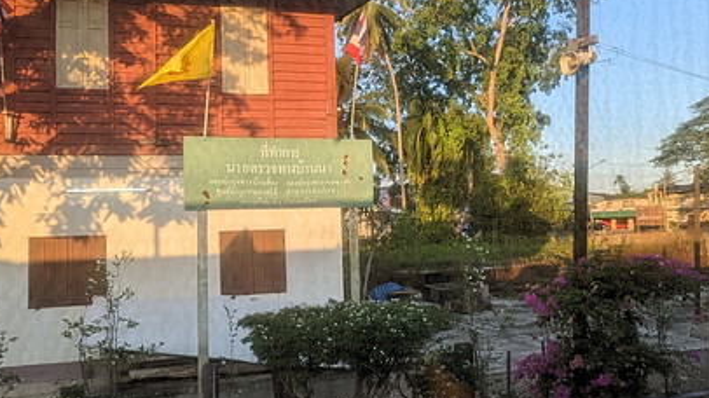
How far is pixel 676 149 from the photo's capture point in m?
51.5

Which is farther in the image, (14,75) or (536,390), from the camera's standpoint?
(14,75)

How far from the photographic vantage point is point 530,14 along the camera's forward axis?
1082 inches

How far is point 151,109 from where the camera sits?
1050 cm

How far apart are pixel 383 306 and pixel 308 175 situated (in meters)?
1.81

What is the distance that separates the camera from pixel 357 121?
31.2 m

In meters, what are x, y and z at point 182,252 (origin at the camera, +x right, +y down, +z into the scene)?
(-2.71, 0.84, 10.47)

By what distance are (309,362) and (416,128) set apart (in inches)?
998

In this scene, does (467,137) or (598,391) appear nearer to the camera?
(598,391)

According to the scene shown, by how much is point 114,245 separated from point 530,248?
1615 centimetres

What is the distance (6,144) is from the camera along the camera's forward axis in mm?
9949

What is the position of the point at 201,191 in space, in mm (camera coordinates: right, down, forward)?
(-1371, -73, 5948)

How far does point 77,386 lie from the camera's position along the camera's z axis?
6.99 meters

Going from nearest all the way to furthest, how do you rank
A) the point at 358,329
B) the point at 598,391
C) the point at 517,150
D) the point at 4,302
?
the point at 358,329 → the point at 598,391 → the point at 4,302 → the point at 517,150

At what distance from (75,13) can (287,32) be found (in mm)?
3284

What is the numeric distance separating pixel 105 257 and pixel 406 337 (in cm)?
701

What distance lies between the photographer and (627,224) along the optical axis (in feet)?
161

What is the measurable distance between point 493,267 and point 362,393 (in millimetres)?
16499

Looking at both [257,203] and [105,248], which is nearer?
[257,203]

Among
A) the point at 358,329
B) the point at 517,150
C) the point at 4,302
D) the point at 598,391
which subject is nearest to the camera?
the point at 358,329

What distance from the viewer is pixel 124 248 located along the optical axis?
1026 centimetres

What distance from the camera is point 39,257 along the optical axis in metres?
10.00

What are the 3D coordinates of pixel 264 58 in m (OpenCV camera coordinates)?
(-1.51, -2.38, 11.05)
